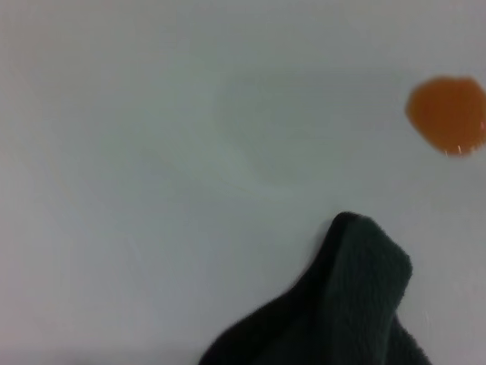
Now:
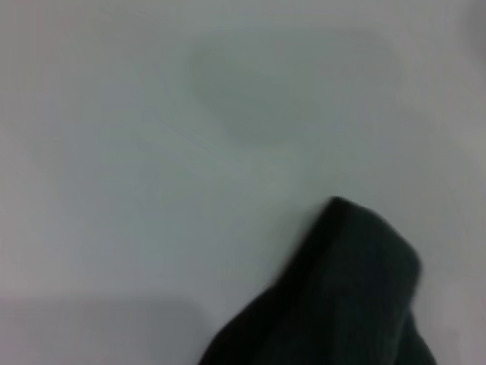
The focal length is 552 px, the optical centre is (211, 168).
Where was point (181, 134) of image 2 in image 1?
out of view
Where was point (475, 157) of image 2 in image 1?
out of view
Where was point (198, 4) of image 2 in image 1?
out of view
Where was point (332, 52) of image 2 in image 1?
out of view
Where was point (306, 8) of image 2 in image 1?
out of view
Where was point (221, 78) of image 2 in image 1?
out of view
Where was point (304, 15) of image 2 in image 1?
out of view
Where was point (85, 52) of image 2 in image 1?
out of view
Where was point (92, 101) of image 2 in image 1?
out of view
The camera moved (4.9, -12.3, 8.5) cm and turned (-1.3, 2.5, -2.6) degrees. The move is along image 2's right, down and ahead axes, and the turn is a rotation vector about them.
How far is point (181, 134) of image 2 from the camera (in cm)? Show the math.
In image 1: out of view, so can't triangulate
Estimated depth ~ 23.7 cm
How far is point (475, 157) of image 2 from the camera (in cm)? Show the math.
In image 1: out of view, so can't triangulate
Estimated depth ~ 25.3 cm
